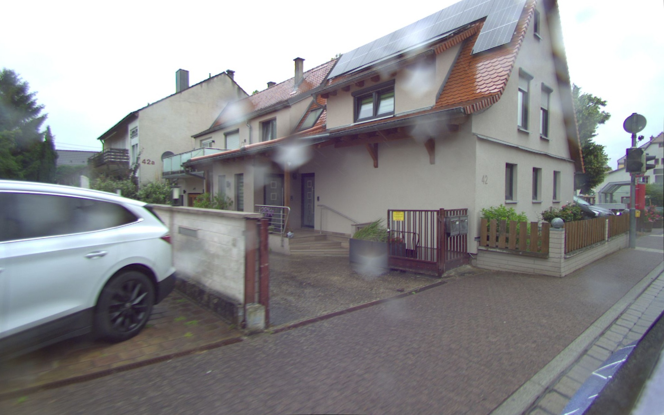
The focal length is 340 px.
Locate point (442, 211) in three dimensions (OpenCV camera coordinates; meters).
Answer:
(2.33, 0.15, 6.94)

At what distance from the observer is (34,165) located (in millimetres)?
36913

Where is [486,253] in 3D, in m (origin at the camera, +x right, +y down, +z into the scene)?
(3.52, 1.06, 7.59)

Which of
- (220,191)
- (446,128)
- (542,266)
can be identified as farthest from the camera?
(220,191)

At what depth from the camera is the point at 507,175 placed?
28.8 ft

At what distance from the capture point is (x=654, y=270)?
23.8 ft

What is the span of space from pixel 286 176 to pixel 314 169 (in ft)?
6.18

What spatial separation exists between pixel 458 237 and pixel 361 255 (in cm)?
237

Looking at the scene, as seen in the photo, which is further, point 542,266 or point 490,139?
point 490,139

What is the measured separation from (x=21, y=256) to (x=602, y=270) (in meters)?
9.26

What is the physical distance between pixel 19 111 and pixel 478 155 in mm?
46846

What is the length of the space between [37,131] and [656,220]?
53.3 meters

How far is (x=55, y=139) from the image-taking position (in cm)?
3972

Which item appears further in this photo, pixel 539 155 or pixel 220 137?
pixel 220 137

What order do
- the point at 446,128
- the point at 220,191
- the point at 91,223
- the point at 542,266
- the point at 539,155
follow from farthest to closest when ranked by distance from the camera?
1. the point at 220,191
2. the point at 539,155
3. the point at 446,128
4. the point at 542,266
5. the point at 91,223

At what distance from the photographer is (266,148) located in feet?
32.5

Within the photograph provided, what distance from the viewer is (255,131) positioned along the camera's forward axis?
16.5m

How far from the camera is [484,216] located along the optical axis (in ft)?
25.5

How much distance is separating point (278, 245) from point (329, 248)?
5.23ft

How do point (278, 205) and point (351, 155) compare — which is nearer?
point (351, 155)

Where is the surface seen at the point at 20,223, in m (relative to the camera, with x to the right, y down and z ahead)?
(-2.53, 0.16, 2.83)

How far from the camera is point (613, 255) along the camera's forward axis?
29.4 feet

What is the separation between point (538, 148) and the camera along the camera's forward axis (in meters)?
10.5
